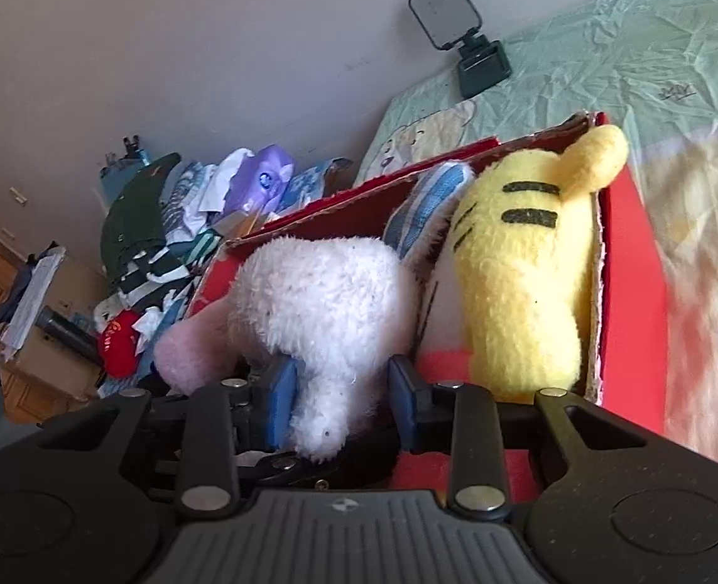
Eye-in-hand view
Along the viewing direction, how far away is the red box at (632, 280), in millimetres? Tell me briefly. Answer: Roughly 149 mm from the viewpoint.
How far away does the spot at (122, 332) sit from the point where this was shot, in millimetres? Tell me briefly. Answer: It's about 825 mm away.
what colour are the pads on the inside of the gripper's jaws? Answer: dark blue
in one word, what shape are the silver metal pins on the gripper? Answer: round
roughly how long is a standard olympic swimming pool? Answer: an olympic swimming pool is 50 metres long.
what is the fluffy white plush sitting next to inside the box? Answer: it's next to a yellow plush with black stripes.
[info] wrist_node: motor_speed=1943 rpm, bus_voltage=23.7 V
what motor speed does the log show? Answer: the log shows a motor speed of 1943 rpm.
